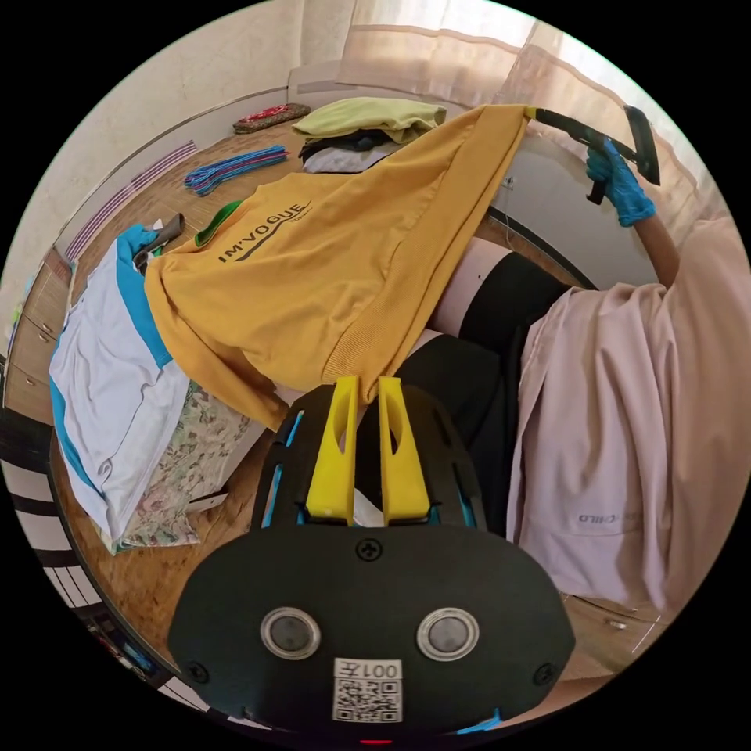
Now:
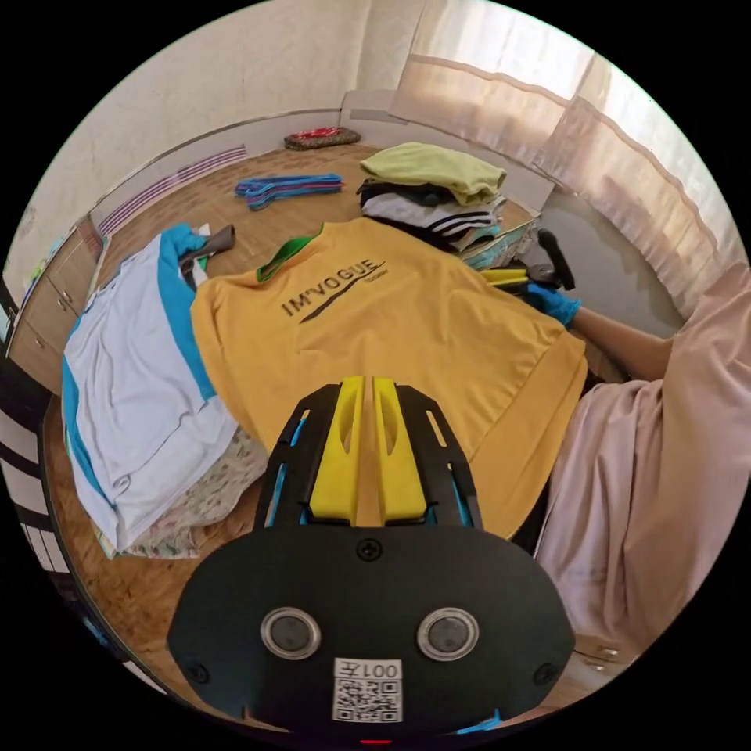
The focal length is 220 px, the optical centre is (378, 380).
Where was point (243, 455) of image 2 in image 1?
[208, 421]
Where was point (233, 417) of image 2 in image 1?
[187, 376]
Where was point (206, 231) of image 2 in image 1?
[159, 225]
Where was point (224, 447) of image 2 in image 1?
[180, 407]
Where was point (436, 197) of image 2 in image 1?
[369, 140]
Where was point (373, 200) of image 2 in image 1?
[312, 158]
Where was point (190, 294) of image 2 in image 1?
[144, 280]
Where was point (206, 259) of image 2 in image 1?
[160, 249]
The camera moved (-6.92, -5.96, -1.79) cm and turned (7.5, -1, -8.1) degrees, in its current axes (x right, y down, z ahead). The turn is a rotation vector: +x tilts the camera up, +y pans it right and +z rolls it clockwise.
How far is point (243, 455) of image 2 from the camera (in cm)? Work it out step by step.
In image 1: (208, 421)
Lens distortion: too large to triangulate
Depth by eye ≈ 32.5 cm
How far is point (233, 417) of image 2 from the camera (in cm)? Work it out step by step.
In image 1: (187, 376)
Lens distortion: too large to triangulate
Depth by eye ≈ 25.2 cm
